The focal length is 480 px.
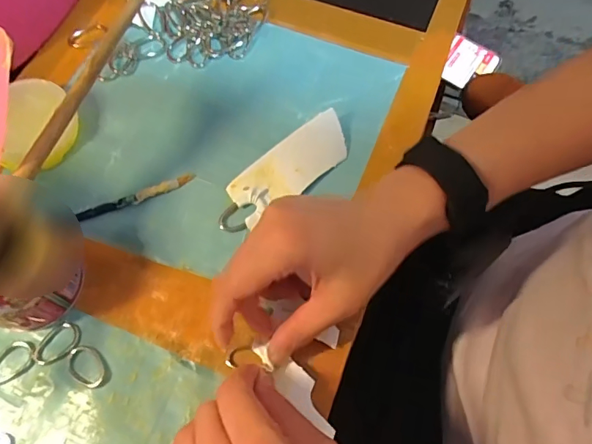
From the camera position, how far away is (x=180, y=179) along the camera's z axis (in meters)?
0.343

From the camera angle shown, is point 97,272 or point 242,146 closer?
point 97,272

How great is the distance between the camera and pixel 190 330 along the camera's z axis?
305 mm

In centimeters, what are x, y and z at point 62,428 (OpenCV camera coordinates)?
(-13.6, 12.1, 27.7)

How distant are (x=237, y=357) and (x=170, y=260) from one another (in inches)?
3.13

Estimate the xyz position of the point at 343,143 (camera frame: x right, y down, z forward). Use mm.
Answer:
(36, -59, 360)

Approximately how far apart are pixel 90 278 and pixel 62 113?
10.8cm

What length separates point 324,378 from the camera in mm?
298

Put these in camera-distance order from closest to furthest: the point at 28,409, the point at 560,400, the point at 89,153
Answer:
the point at 560,400 < the point at 28,409 < the point at 89,153

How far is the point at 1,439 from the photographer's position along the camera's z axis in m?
0.277

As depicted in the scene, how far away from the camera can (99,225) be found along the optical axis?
32.8 cm

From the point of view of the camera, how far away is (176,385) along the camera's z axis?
292 mm

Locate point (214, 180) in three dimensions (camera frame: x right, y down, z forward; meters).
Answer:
(-0.060, -0.030, 0.348)

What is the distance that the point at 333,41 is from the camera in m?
0.407

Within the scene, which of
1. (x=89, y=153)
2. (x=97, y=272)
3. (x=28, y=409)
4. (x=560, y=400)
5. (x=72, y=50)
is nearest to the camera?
(x=560, y=400)

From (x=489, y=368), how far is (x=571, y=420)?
11.3cm

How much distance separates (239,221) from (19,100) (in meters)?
0.183

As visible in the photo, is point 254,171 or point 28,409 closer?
point 28,409

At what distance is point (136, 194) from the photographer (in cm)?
33.6

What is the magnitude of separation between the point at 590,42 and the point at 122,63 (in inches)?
41.48

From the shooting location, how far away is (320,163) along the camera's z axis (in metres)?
0.350

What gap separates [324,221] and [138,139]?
0.582ft

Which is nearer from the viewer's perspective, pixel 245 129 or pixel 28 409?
pixel 28 409
